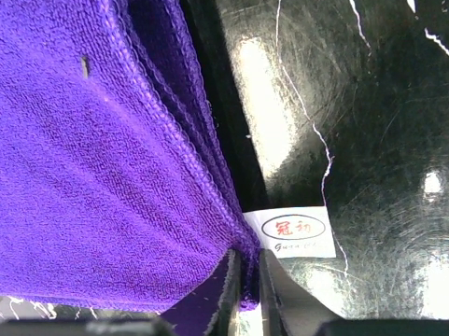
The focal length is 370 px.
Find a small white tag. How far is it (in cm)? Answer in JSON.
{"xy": [292, 231], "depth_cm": 14.2}
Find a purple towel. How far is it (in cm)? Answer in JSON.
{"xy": [93, 196], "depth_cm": 15.2}
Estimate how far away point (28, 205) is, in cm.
16.9
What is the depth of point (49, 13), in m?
0.113
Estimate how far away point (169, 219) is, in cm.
14.6
